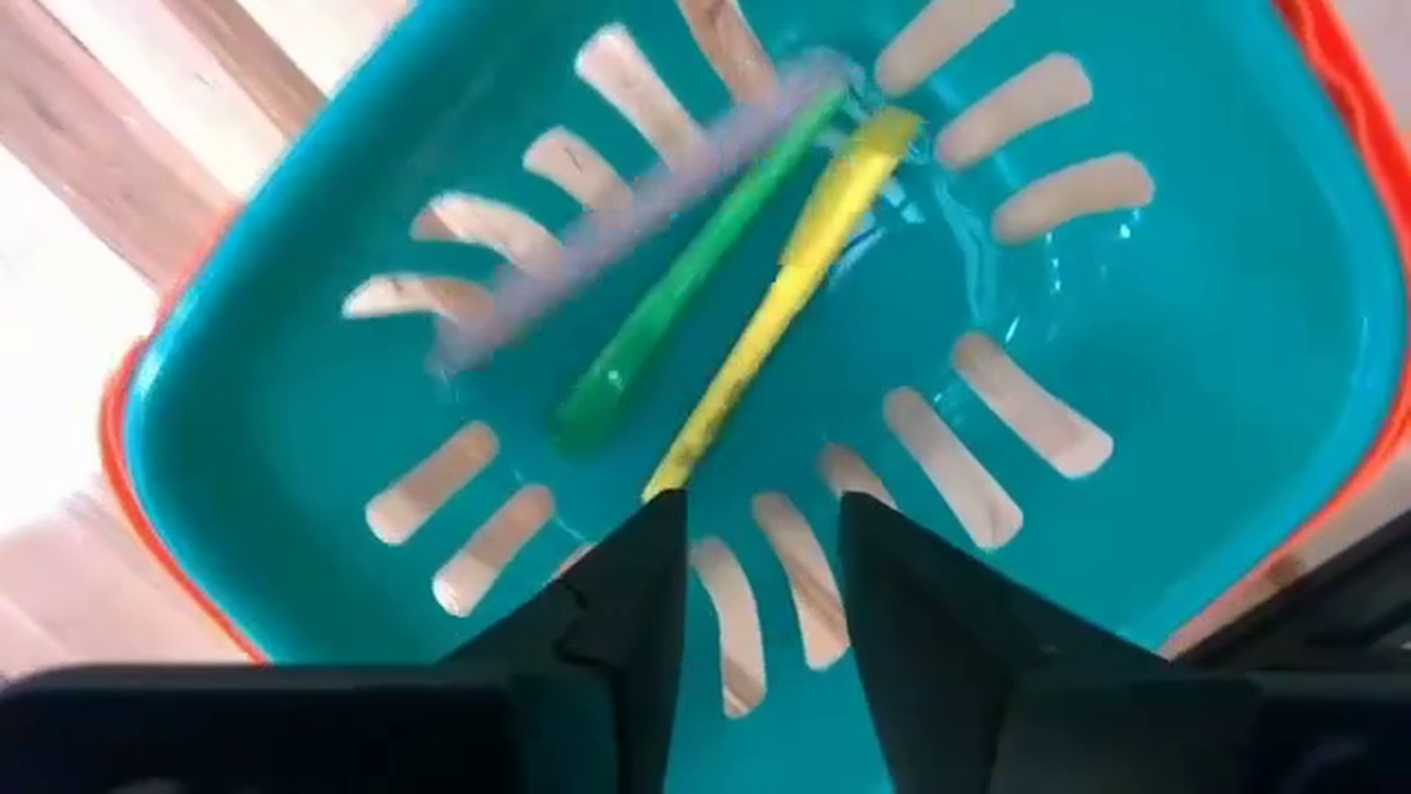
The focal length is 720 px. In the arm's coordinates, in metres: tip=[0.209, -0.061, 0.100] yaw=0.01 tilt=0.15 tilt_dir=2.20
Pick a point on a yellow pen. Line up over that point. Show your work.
Yellow pen: at (772, 298)
Spot straight below the gripper: (777, 383)
Offset right in the picture ≈ -0.002 m
Offset up in the picture ≈ 0.026 m
Picture right, in the arm's axes = (cos(yaw), sin(yaw)) = (cos(0.01), sin(0.01)) = (1.000, 0.010)
Picture up, in the arm's axes = (-sin(yaw), cos(yaw)) = (-0.010, 1.000)
Move = offset right × picture right + offset up × picture up = -0.002 × (1.000, 0.010) + 0.026 × (-0.010, 1.000) = (-0.002, 0.026) m
New position = tip + move = (0.209, -0.061) + (-0.002, 0.026) = (0.207, -0.035) m
Length of the move = √((-0.002)² + 0.026²) = 0.026 m
Already lined up (within 0.02 m)? 0.026 ≥ 0.02, so no
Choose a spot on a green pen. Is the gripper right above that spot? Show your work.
Green pen: at (702, 265)
Spot straight below the gripper: (777, 383)
Offset right in the picture ≈ -0.022 m
Offset up in the picture ≈ 0.036 m
Picture right, in the arm's axes = (cos(yaw), sin(yaw)) = (cos(0.01), sin(0.01)) = (1.000, 0.010)
Picture up, in the arm's axes = (-sin(yaw), cos(yaw)) = (-0.010, 1.000)
Move = offset right × picture right + offset up × picture up = -0.022 × (1.000, 0.010) + 0.036 × (-0.010, 1.000) = (-0.022, 0.036) m
New position = tip + move = (0.209, -0.061) + (-0.022, 0.036) = (0.187, -0.025) m
Length of the move = √((-0.022)² + 0.036²) = 0.042 m
Lined up (within 0.02 m)? 0.042 ≥ 0.02, so no
